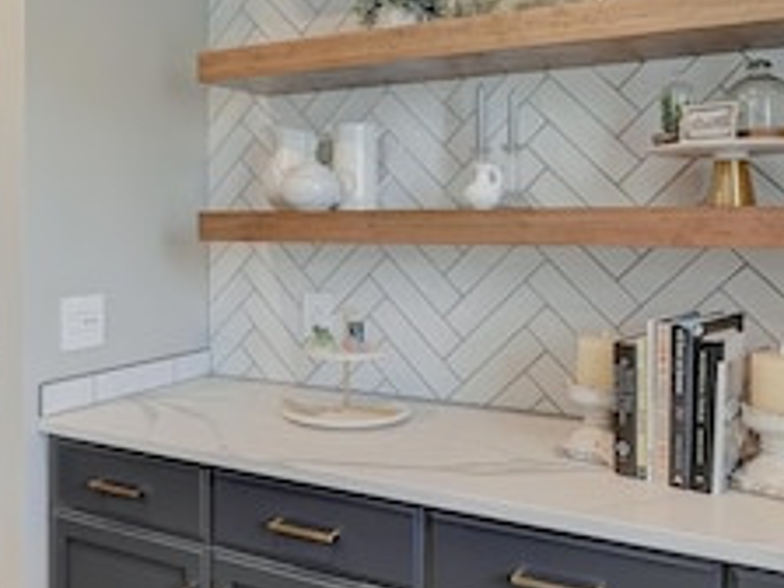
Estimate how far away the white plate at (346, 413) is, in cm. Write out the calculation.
Opposite edges: (282, 414), (410, 414)
Real span ≈ 30.7 cm
Span in the image = 410 - 282 = 128 px
Focal length ≈ 810 px
Distance from the camera = focal length · real span / span in the image = 810 · 30.7 / 128 = 194.3 cm
